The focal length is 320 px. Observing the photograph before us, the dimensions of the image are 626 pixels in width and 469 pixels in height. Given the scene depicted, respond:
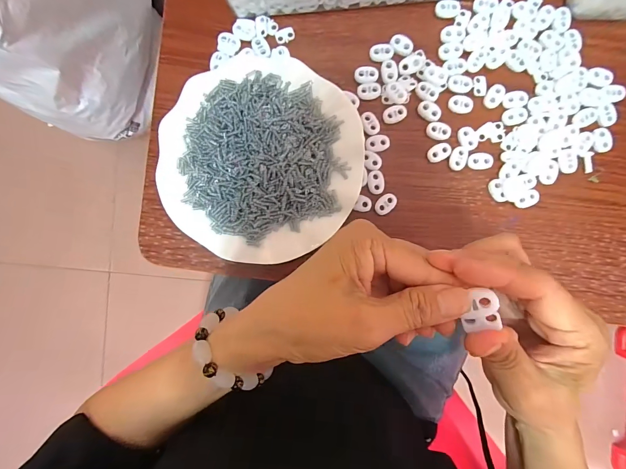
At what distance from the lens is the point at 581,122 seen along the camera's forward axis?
0.987 ft

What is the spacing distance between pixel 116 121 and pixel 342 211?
59.6 centimetres

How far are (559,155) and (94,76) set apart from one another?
695 mm

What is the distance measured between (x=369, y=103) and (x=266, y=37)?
0.119 m

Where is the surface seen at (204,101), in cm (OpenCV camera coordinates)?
(-10.1, -12.4, 29.9)

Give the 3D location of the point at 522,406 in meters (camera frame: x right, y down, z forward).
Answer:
(0.114, 0.094, 0.176)

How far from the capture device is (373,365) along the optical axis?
1.355 feet

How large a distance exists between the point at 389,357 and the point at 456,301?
28.4cm

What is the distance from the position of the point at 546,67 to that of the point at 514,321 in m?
0.249

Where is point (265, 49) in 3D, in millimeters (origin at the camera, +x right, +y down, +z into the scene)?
(-46, -180, 313)

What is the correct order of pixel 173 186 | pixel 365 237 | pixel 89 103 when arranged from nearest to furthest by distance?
1. pixel 365 237
2. pixel 173 186
3. pixel 89 103

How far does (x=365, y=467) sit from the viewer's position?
36.6 centimetres

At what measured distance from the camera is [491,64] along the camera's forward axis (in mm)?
305

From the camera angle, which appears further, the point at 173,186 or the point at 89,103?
the point at 89,103

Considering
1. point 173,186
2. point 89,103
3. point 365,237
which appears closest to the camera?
point 365,237

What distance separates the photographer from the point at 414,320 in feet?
0.538

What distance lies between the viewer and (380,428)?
1.273 feet

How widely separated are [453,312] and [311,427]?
28.0 cm

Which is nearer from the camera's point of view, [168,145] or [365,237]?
[365,237]

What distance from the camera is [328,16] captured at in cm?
32.4

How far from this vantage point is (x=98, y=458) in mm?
227

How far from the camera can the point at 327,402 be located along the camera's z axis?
38.4 centimetres

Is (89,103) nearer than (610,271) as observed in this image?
No
